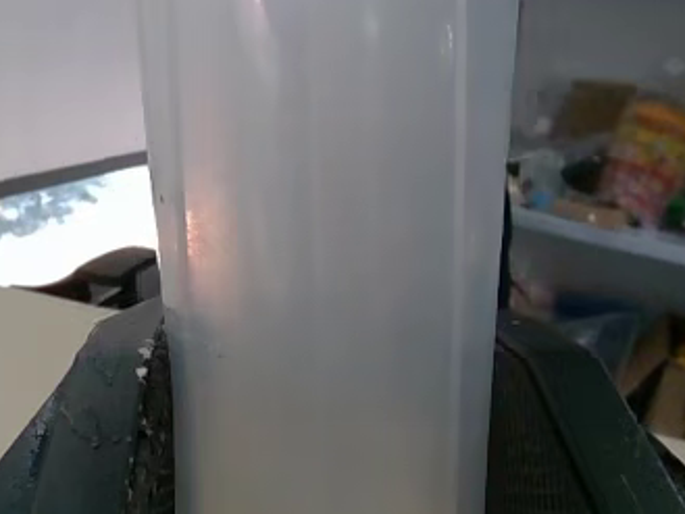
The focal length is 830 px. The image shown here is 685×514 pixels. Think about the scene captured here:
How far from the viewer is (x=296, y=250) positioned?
0.074m

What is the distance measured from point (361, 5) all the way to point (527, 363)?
0.116 feet

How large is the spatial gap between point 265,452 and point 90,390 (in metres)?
0.018

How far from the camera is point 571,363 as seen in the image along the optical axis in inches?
3.07

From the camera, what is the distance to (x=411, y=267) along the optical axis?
7.5cm

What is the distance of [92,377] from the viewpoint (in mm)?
75

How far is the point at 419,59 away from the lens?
2.83 inches

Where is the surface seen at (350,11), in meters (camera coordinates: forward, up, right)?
(0.070, 0.021, 0.001)

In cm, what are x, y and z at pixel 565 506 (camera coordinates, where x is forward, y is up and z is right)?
(6.7, -2.0, 1.7)

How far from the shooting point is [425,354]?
77mm

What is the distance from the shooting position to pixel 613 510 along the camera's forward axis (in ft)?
0.209

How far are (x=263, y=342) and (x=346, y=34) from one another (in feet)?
0.094

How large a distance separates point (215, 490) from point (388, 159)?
3.8cm

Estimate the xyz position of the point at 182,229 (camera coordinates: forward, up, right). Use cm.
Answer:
(7.9, 0.3, -1.6)

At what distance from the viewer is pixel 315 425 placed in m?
0.077

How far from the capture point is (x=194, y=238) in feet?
0.256

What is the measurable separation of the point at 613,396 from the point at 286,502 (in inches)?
1.24
